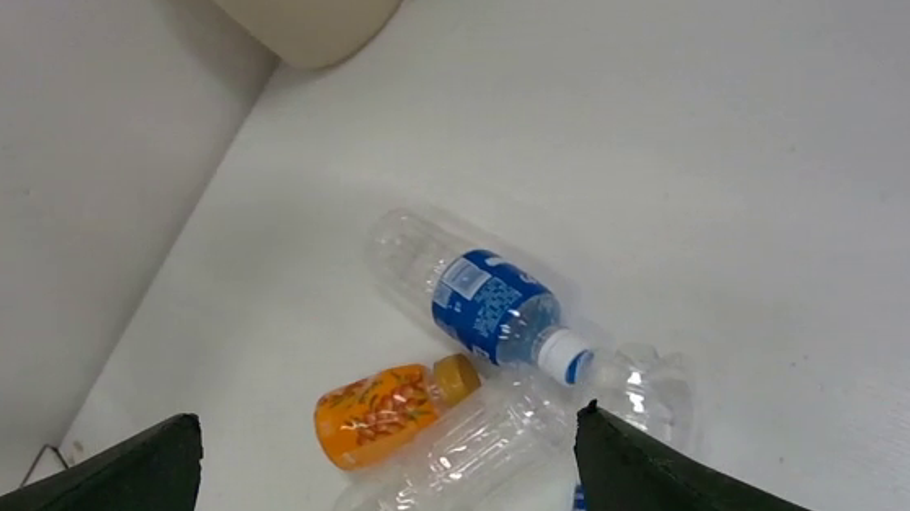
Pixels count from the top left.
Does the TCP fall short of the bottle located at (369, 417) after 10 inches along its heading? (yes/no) No
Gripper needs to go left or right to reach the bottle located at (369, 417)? left
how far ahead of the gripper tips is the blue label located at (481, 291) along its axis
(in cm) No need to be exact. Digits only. 21
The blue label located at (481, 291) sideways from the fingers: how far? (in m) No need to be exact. right 0.05
